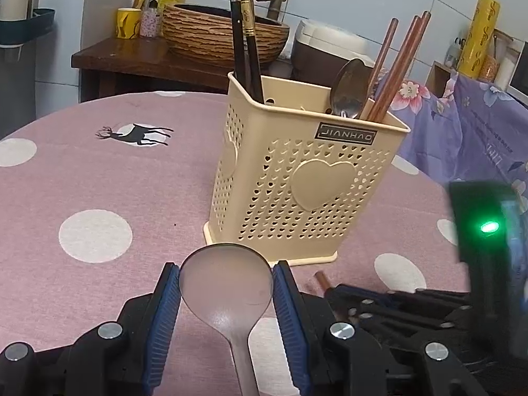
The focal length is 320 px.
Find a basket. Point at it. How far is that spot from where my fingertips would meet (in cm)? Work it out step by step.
Where the fingertips would meet: at (226, 272), depth ≈ 13.1 cm
Basket: at (297, 169), depth ≈ 22.3 cm
Ahead = object depth - fingertip depth = 22.3 - 13.1 = 9.2 cm
Right of the fingertips ≈ 5.0 cm
Down from the fingertips ≈ -4.8 cm
Distance = √(ahead² + right² + down²) = √(9.2² + 5.0² + (-4.8)²) = 11.5 cm
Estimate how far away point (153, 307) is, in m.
0.09
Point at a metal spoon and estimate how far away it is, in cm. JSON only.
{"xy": [349, 93], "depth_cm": 25.7}
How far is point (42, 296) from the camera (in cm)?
21.2
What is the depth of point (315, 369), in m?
0.07
